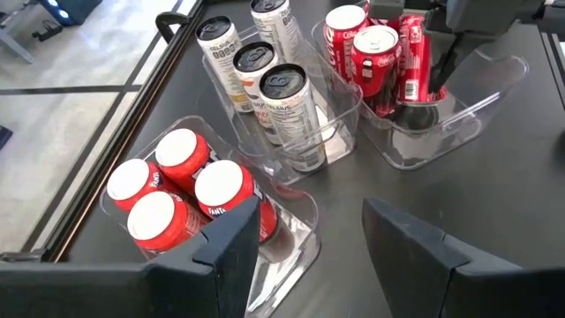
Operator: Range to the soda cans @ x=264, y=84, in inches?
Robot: Roughly 12.5 in
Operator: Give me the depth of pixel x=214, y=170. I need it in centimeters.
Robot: Roughly 31.6 cm
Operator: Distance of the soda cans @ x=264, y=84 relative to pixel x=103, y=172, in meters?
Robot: Roughly 0.384 m
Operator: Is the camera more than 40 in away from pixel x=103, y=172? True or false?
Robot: False
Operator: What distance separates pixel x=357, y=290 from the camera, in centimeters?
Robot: Roughly 33.5 cm
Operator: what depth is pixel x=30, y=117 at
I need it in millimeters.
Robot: Roughly 2274 mm
